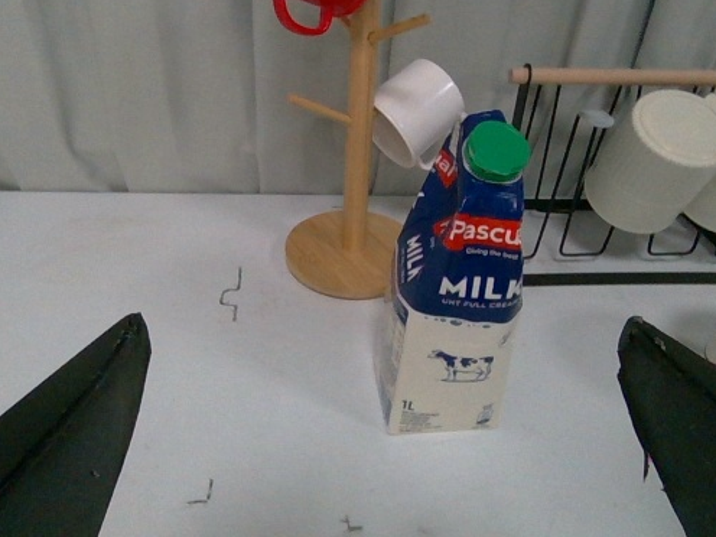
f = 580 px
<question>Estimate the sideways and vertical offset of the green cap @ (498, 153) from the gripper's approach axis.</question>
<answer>Right 7.9 cm, down 5.3 cm.</answer>
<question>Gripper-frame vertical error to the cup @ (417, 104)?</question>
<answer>Down 9.9 cm.</answer>
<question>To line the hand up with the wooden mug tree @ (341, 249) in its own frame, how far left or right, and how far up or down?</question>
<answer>Right 1.1 cm, down 23.9 cm.</answer>
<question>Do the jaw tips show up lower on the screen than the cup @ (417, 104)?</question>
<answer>Yes.</answer>
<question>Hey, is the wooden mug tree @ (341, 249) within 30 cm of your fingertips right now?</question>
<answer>No.</answer>
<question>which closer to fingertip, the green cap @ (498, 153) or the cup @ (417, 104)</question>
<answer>The green cap.</answer>
